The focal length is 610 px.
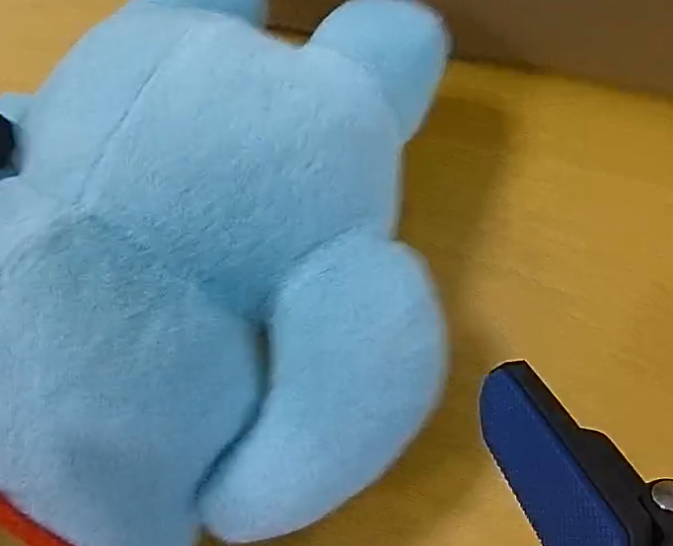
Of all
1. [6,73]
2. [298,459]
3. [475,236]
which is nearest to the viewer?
[298,459]

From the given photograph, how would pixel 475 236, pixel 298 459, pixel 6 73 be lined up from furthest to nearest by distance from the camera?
pixel 6 73, pixel 475 236, pixel 298 459

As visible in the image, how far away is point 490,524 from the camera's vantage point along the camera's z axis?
15.8 centimetres

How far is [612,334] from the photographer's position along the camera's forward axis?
16.7 centimetres

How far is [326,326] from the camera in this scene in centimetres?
14.1

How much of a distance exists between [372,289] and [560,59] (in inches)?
4.56

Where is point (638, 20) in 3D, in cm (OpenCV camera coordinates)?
(9.4, -7.0, 15.5)

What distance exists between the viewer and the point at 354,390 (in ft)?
0.45

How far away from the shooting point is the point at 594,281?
175 mm

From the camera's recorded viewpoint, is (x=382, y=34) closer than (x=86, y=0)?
Yes

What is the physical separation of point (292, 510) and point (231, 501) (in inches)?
0.61

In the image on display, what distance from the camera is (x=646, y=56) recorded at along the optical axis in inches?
6.64

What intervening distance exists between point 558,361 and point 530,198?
55 millimetres

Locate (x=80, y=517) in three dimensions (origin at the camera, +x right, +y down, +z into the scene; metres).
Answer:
(-0.060, 0.063, 0.133)

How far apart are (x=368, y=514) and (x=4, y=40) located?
40.7cm

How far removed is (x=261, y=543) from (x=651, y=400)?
0.400 ft

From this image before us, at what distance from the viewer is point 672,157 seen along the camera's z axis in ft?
0.58

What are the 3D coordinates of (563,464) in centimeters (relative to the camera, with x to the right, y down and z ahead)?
(3.4, 2.9, 8.4)

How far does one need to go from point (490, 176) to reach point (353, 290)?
3.32 inches

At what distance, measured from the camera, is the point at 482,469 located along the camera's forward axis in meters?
0.17

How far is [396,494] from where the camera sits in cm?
17.1

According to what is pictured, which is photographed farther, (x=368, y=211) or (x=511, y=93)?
(x=511, y=93)

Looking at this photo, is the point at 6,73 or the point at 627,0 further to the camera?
the point at 6,73
